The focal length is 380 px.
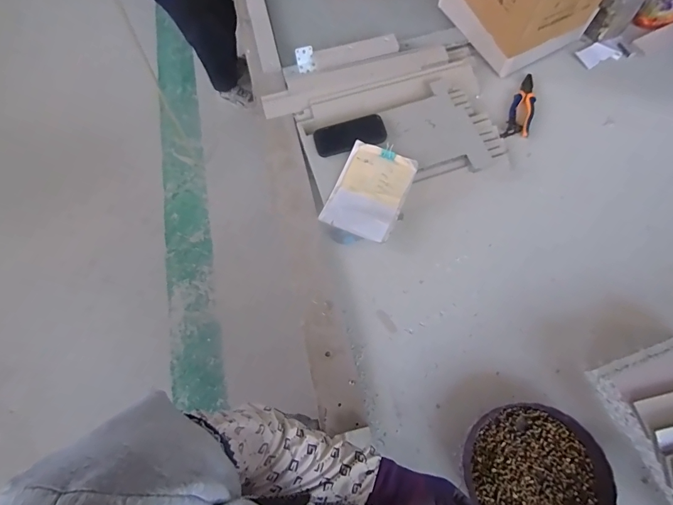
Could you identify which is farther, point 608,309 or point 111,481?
point 608,309

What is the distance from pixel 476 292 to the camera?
78.5 centimetres

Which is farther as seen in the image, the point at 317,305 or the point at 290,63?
the point at 290,63

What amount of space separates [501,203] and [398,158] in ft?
0.823

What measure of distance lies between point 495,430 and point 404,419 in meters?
0.157

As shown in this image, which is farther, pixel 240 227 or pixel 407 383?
pixel 240 227

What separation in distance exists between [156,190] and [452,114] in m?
1.784

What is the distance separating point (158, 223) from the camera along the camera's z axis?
2107 millimetres

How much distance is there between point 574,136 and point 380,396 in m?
0.785

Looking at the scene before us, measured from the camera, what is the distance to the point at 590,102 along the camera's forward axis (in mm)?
979

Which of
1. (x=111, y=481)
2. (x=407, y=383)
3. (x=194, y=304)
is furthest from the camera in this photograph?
(x=194, y=304)

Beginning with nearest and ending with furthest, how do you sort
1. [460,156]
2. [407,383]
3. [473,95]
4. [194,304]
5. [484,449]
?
[484,449] < [407,383] < [460,156] < [473,95] < [194,304]

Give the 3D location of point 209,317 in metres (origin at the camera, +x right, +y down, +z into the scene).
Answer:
(-0.544, 0.278, 1.629)

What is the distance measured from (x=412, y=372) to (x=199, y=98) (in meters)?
1.959

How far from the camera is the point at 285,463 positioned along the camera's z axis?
0.453 m

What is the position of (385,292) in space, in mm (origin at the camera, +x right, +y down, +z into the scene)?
(104, 85, 810)

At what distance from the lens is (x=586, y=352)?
0.723 metres

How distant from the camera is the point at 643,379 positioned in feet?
1.989

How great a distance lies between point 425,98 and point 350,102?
0.619ft

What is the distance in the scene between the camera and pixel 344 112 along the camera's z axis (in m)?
0.955

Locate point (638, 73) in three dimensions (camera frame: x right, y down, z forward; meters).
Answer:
(0.783, -0.464, 0.986)

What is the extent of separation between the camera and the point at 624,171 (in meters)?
0.885

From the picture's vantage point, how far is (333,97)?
0.990 meters
